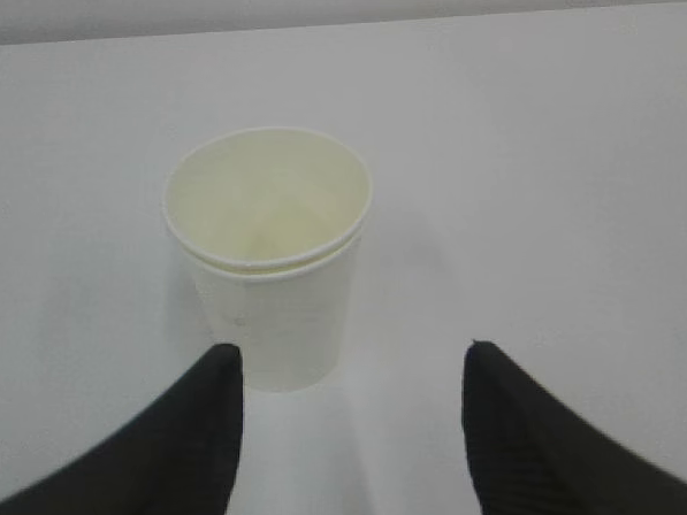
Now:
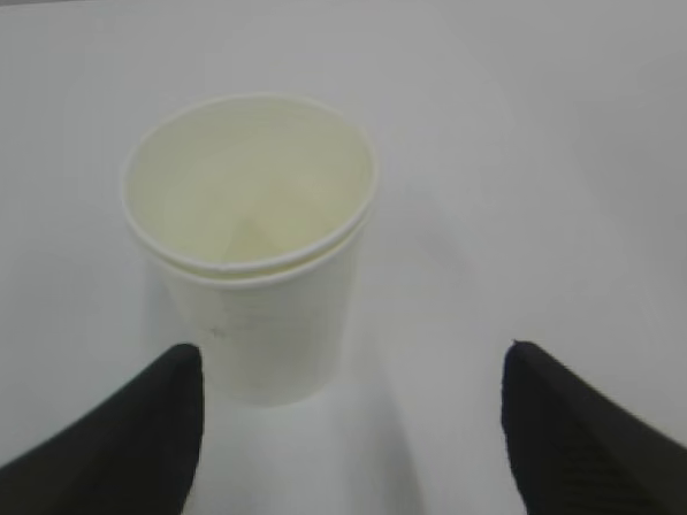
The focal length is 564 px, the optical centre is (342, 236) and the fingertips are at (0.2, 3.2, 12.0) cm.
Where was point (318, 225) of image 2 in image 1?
[321, 234]
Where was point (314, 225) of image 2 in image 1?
[318, 235]
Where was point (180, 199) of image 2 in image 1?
[206, 209]
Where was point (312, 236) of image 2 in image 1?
[316, 244]
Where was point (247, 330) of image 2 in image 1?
[265, 319]
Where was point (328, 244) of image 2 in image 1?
[333, 246]
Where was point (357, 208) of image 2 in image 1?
[355, 217]
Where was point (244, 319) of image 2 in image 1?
[262, 309]
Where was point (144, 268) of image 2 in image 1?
[167, 265]
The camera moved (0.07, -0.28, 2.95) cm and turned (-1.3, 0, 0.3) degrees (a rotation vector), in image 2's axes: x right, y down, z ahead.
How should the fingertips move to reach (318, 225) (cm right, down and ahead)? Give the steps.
In image 1: (321, 234)
Lens distortion: small
Without the rotation = (321, 234) rotated by (1.3, 0, -0.3) degrees = (321, 221)
Parallax in y = 221 - 225 = -4 px, too small to triangulate
Depth: about 20.2 cm
Right of the camera = (x - centre x) * depth / focal length = (318 - 342) * 20.2 / 564 = -0.9 cm
Down from the camera = (y - centre y) * depth / focal length = (225 - 236) * 20.2 / 564 = -0.4 cm
From the fingertips = (right, down, depth) - fingertips = (-0.9, -0.4, 20.2) - (0.2, 3.2, 12.0) = (-1.1, -3.6, 8.2) cm
Between the fingers? no
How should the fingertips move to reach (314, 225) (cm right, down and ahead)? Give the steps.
In image 1: (318, 235)
Lens distortion: small
Without the rotation = (318, 235) rotated by (1.3, 0, -0.3) degrees = (318, 222)
Parallax in x = 318 - 314 = 4 px, too small to triangulate
Depth: about 20.3 cm
Right of the camera = (x - centre x) * depth / focal length = (314 - 342) * 20.3 / 564 = -1.0 cm
Down from the camera = (y - centre y) * depth / focal length = (225 - 236) * 20.3 / 564 = -0.4 cm
From the fingertips = (right, down, depth) - fingertips = (-1.0, -0.4, 20.3) - (0.2, 3.2, 12.0) = (-1.2, -3.6, 8.3) cm
Between the fingers? no
